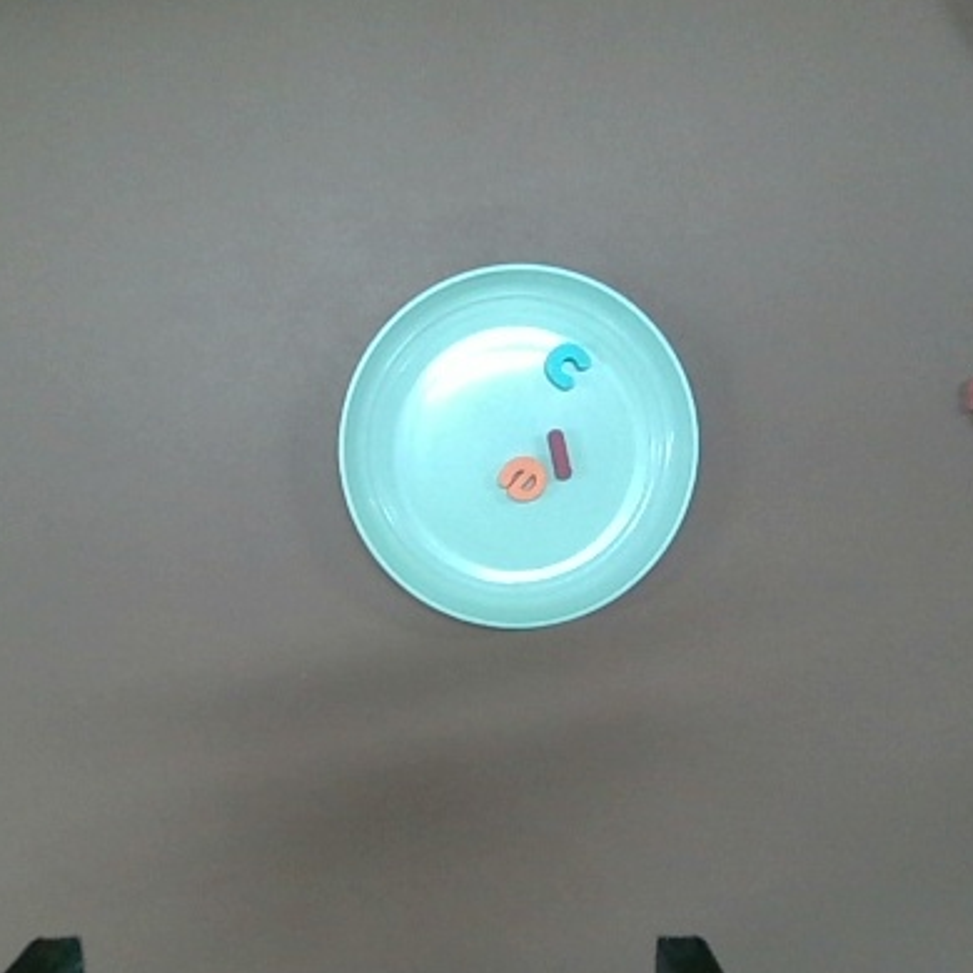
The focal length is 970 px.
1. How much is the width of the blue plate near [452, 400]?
About 19.5 cm.
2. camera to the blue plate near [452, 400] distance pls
About 54.1 cm.
